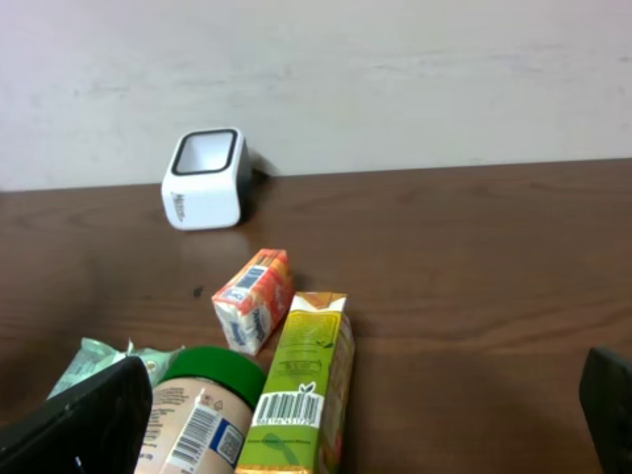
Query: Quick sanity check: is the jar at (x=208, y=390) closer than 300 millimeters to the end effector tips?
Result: Yes.
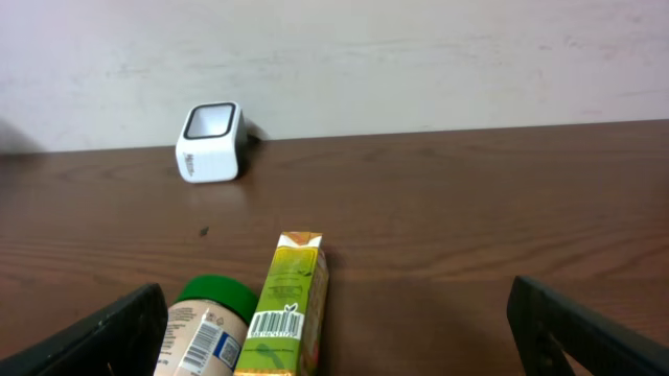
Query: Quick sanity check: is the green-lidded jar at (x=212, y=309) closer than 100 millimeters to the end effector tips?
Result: No.
